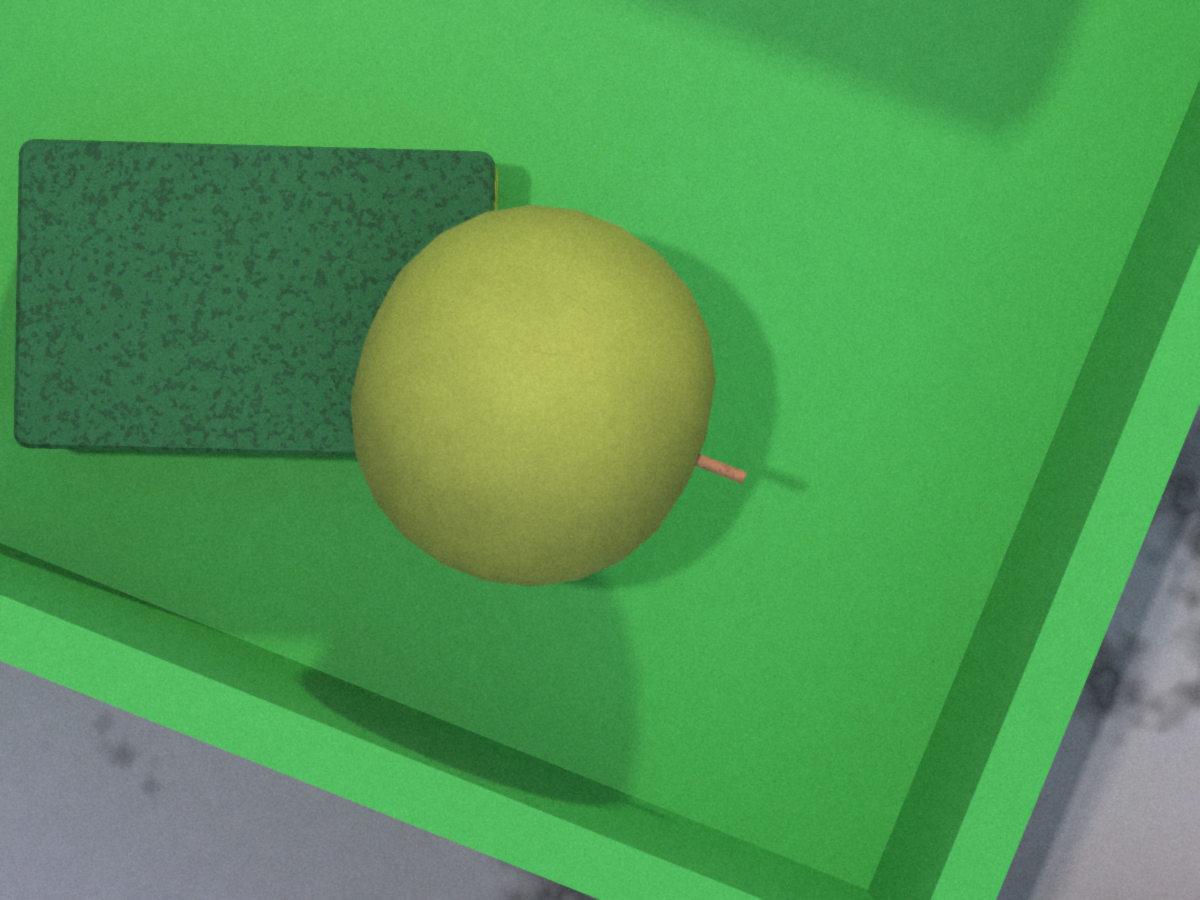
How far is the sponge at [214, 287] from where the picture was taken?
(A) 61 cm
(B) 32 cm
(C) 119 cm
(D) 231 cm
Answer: (A)
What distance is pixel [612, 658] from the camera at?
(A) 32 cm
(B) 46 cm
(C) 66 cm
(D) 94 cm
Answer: (C)
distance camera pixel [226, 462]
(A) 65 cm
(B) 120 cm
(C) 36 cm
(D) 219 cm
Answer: (A)
